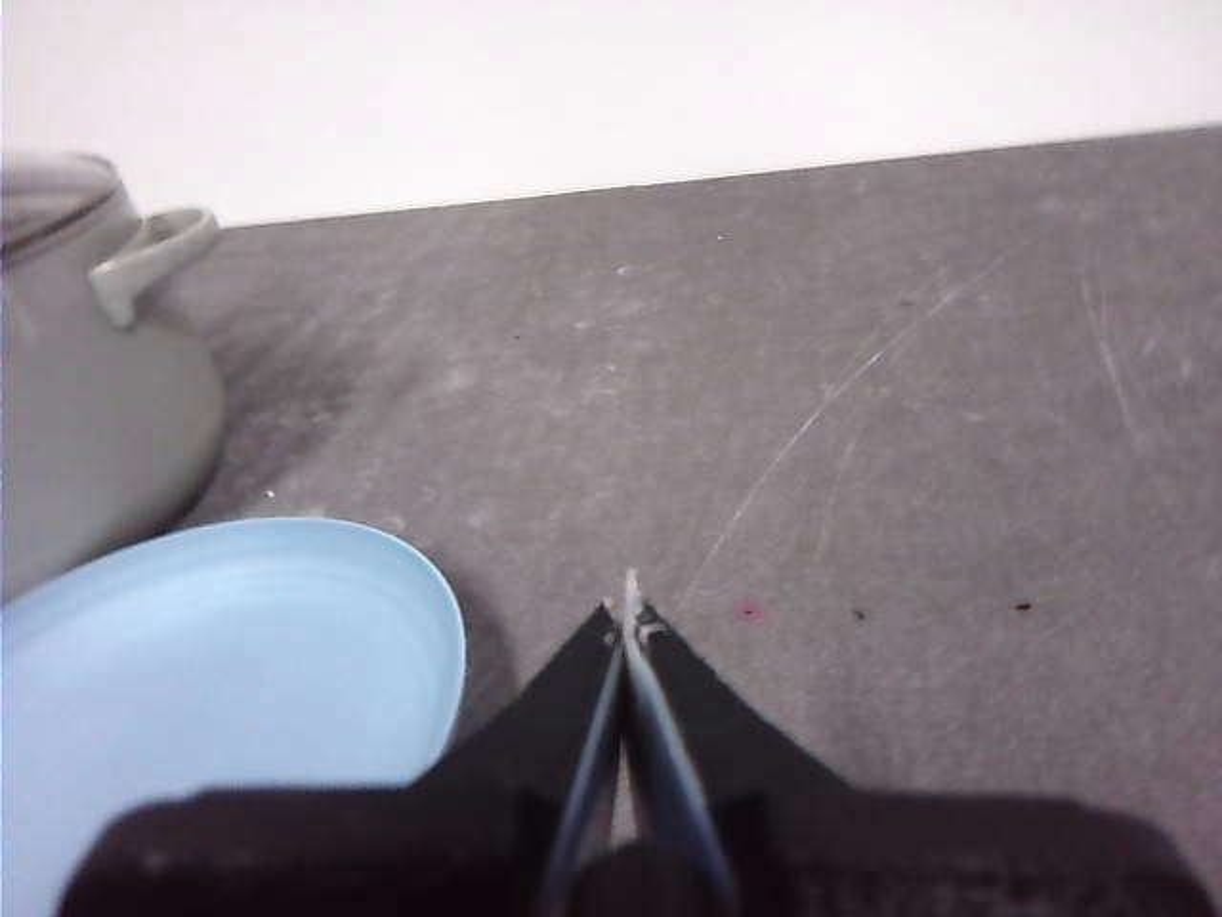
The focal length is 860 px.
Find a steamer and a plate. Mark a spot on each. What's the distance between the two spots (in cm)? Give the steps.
Steamer: at (86, 363), depth ≈ 32.8 cm
Plate: at (209, 688), depth ≈ 29.7 cm
Difference in the image plane ≈ 13.0 cm
Depth difference = 32.8 - 29.7 = 3.1 cm
Total distance = √(difference in the image plane² + depth difference²) = √(13.0² + 3.1²) = 13.4 cm
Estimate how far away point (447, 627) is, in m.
0.290
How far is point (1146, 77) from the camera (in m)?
0.649
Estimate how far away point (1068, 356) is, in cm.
41.4
